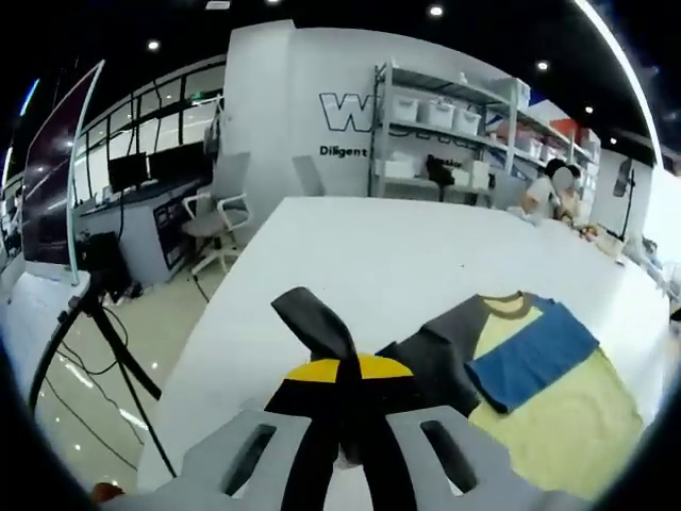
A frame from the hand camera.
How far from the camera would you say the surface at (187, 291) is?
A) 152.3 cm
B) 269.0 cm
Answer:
A
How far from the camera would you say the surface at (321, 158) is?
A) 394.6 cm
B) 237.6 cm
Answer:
B
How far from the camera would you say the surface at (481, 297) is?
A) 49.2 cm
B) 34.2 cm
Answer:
B
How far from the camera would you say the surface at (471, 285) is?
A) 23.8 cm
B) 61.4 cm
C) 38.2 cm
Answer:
C
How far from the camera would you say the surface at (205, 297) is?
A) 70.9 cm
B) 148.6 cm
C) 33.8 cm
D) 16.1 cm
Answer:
B
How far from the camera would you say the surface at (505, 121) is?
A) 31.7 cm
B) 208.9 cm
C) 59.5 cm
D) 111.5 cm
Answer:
B
